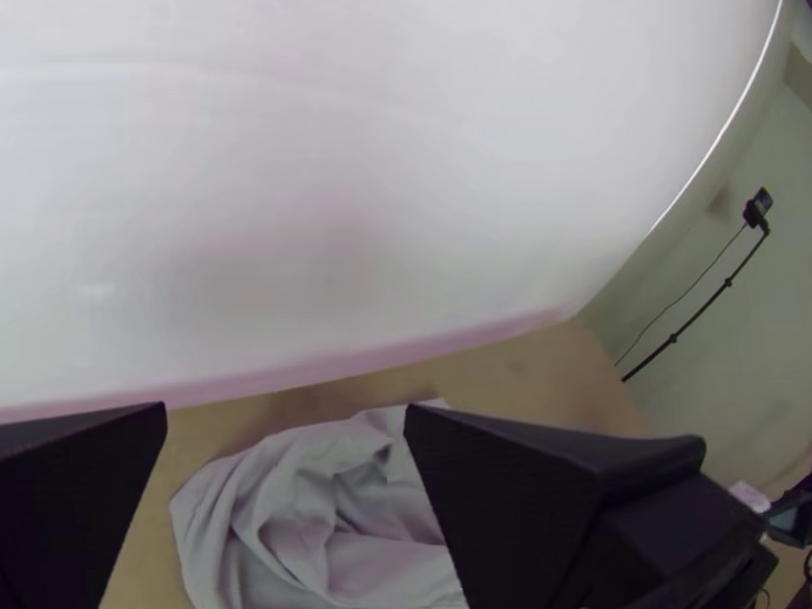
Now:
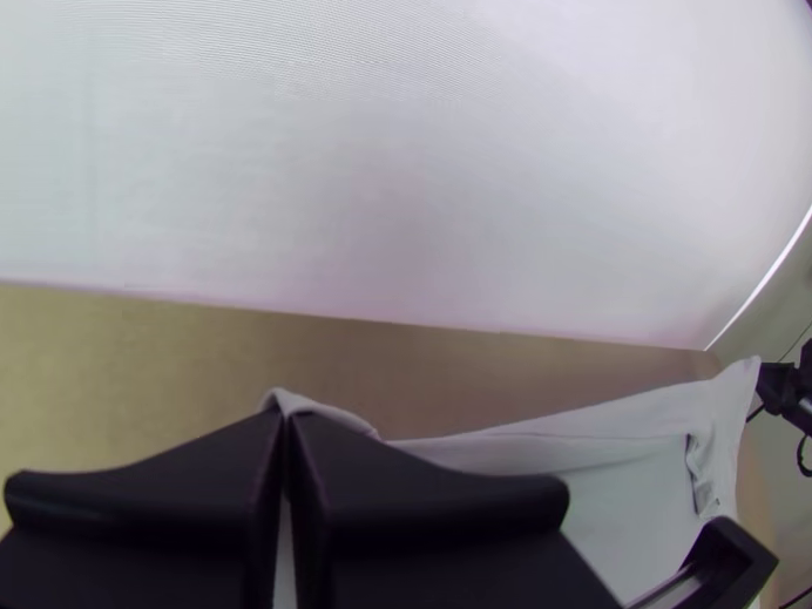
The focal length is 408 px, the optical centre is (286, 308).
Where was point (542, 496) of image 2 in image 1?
on the gripper
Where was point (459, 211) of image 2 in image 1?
[47, 347]
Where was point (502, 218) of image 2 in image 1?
[104, 336]
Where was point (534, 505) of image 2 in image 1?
on the gripper
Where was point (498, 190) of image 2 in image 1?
[73, 322]
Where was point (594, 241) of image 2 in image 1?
[269, 310]
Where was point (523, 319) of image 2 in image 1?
[220, 388]
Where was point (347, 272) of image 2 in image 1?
out of view
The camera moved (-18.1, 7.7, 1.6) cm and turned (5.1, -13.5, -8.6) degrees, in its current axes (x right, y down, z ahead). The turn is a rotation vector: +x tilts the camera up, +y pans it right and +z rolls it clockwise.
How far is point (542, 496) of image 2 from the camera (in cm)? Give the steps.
Match in image 1: it moves with the camera, so can't triangulate
Estimated depth ≈ 3.6 cm
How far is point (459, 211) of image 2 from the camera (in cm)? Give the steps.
Match in image 1: (47, 347)
Lens distortion: too large to triangulate
Estimated depth ≈ 20.5 cm
